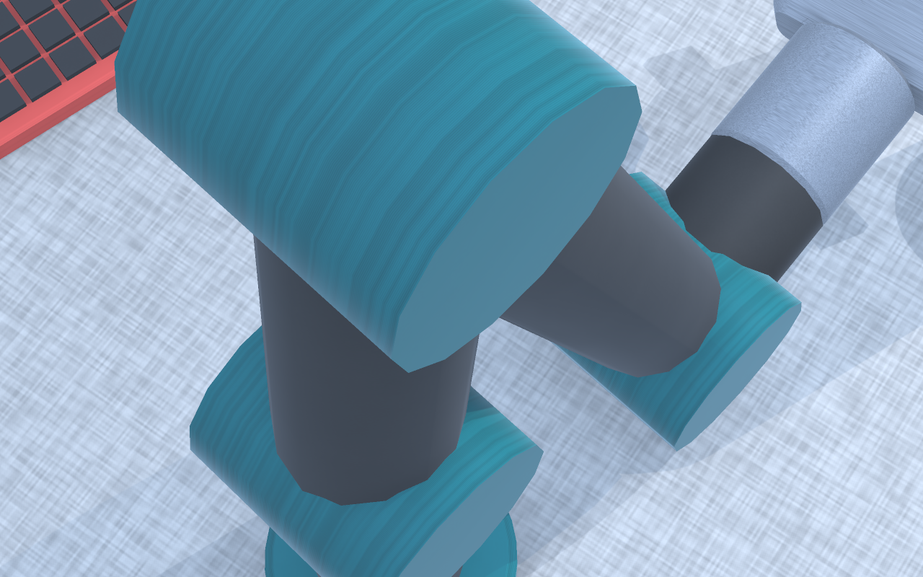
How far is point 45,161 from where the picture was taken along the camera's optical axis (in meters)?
0.791

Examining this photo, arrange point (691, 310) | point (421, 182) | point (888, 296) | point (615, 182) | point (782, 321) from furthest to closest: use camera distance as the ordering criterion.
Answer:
1. point (888, 296)
2. point (782, 321)
3. point (691, 310)
4. point (615, 182)
5. point (421, 182)

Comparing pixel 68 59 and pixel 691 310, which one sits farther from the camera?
pixel 68 59

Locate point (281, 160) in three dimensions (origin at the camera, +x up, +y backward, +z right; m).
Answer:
(0.026, -0.340, -0.036)

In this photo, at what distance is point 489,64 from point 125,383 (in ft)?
1.484

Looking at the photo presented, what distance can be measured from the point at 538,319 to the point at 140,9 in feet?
0.595

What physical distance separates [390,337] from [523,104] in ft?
0.181

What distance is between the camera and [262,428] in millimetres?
520

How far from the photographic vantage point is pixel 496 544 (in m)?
0.683

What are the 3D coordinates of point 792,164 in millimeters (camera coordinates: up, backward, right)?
(49, -673, 132)

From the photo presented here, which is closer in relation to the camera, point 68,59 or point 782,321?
point 782,321

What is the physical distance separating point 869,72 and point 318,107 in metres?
0.401

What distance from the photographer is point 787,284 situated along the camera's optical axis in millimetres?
761

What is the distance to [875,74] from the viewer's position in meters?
0.682

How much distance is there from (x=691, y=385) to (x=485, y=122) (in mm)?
338

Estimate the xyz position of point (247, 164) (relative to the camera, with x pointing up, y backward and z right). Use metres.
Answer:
(0.025, -0.345, -0.044)

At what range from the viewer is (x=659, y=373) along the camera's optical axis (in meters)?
0.653

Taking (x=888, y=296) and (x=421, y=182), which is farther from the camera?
(x=888, y=296)

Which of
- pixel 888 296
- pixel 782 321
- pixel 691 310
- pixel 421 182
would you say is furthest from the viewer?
pixel 888 296

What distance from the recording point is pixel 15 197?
2.572 feet

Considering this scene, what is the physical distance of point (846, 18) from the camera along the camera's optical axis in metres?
0.707

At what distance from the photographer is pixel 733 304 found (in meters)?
0.650

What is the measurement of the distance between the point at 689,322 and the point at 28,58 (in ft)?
1.181
